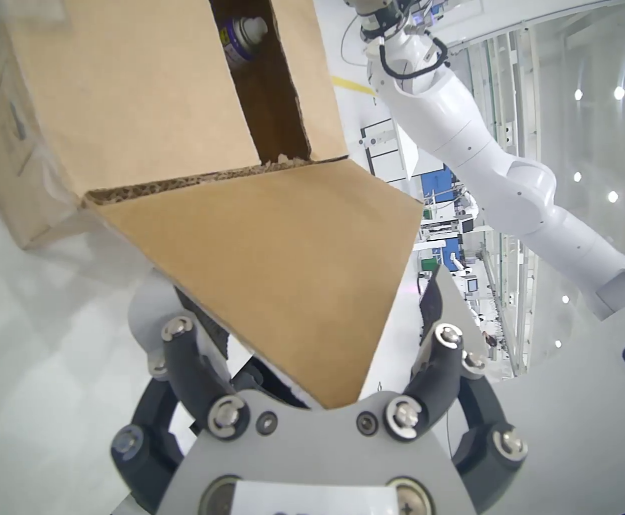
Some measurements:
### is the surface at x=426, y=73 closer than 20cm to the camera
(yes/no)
no

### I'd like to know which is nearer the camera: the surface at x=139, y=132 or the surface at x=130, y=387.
surface at x=139, y=132

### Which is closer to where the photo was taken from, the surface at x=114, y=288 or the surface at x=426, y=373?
surface at x=426, y=373

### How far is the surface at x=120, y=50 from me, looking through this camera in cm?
10.4

